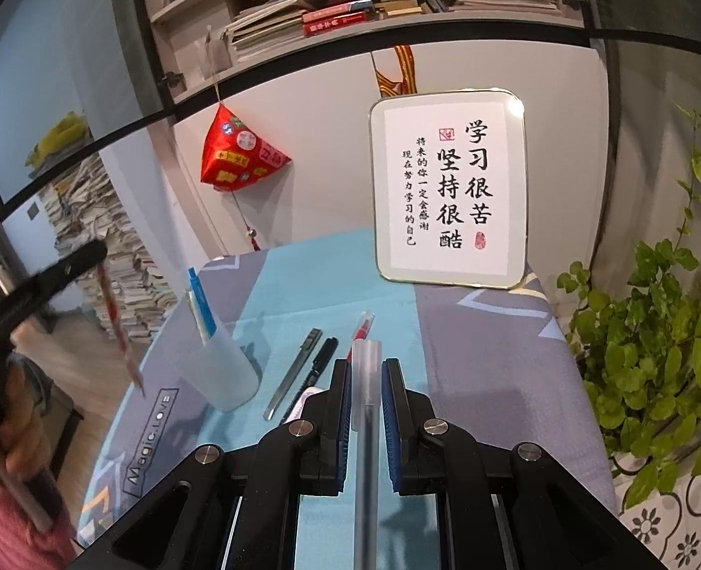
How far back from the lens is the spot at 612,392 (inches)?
13.8 in
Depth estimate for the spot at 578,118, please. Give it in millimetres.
475 mm
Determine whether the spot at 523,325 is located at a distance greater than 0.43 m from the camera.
No
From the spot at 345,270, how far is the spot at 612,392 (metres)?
0.496 m
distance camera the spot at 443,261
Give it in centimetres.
36.5 cm
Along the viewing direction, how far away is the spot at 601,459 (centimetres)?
15.9 cm
